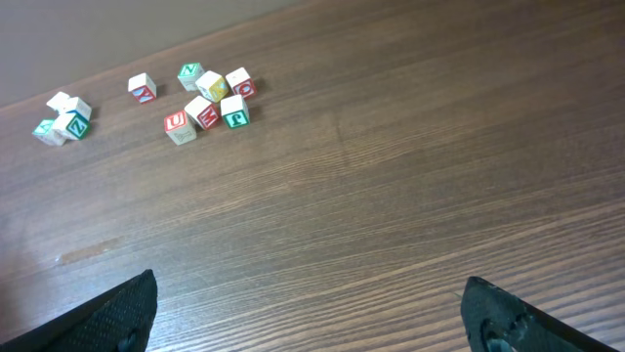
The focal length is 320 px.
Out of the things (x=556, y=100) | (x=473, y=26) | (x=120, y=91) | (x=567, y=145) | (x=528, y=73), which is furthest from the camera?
(x=120, y=91)

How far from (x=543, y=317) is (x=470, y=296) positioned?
0.078 ft

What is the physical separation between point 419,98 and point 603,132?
0.629ft

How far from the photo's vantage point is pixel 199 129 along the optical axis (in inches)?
17.82

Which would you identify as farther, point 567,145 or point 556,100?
point 556,100

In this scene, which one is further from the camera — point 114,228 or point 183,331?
point 114,228

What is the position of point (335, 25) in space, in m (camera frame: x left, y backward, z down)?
(-0.042, -0.519, -0.245)

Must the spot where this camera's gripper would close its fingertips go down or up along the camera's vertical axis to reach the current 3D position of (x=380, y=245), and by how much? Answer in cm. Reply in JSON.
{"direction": "down", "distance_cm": 3.6}

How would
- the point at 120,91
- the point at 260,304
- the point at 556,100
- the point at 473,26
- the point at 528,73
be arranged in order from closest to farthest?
1. the point at 260,304
2. the point at 556,100
3. the point at 528,73
4. the point at 473,26
5. the point at 120,91

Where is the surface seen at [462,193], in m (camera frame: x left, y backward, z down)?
(-0.158, -0.327, 0.019)

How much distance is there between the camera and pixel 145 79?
496 mm

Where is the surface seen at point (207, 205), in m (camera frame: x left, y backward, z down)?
(0.123, -0.381, 0.037)

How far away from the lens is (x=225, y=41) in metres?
0.56

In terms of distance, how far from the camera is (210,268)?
1.110ft

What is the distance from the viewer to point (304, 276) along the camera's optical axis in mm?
314

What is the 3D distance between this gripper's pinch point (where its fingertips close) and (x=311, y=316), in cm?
22.1

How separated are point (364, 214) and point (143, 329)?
26.9cm

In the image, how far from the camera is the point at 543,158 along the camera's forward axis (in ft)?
1.08

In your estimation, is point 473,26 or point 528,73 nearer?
point 528,73

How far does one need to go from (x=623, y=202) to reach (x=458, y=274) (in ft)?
0.55

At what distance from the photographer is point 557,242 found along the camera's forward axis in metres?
0.28

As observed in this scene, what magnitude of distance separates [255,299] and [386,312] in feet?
0.41

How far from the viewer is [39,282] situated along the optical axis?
37.1cm

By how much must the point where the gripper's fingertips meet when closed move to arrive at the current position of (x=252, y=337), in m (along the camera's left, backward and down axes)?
(0.053, -0.199, 0.117)

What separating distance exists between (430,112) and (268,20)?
1.145ft

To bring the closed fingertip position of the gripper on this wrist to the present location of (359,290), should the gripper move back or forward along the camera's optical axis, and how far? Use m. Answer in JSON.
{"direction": "forward", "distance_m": 0.202}

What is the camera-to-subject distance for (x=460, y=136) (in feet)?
1.19
